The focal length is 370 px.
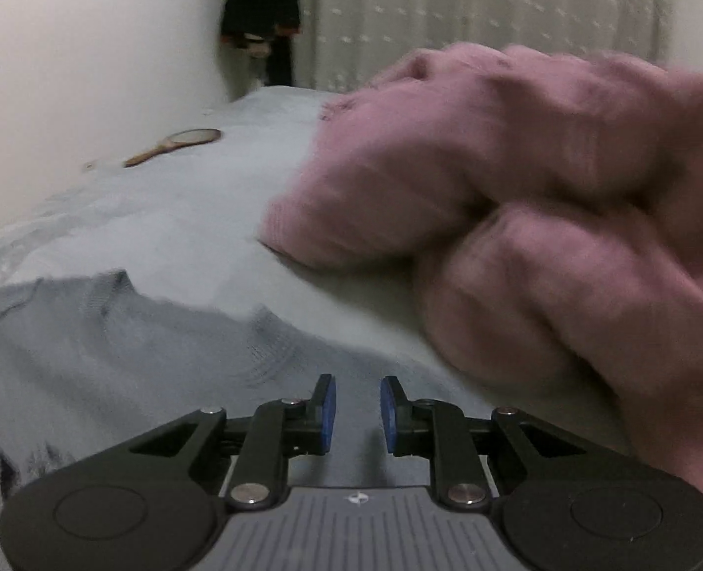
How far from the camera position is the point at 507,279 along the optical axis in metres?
0.198

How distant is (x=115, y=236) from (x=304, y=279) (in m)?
0.262

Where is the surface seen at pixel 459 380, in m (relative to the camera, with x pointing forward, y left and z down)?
(0.232, -0.072, 0.063)

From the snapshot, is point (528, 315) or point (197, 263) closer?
point (528, 315)

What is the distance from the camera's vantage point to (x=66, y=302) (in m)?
0.273

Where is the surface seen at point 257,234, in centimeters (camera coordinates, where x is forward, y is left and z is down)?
(38.8, 10.2, -5.5)

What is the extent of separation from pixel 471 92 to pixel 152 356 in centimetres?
28.2

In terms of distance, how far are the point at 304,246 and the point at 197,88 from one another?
6.476 feet

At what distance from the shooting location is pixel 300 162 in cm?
59.6

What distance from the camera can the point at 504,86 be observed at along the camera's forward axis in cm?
18.1

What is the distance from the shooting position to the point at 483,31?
5.403ft

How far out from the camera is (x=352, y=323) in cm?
27.7

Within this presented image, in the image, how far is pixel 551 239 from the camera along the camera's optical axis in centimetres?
17.4

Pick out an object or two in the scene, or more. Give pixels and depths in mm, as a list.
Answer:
- crumpled pink quilt (529, 201): 196 mm

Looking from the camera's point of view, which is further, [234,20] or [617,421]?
[234,20]

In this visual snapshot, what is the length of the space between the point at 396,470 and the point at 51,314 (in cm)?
32.8

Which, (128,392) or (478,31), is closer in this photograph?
(128,392)

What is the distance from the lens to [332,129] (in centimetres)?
39.6
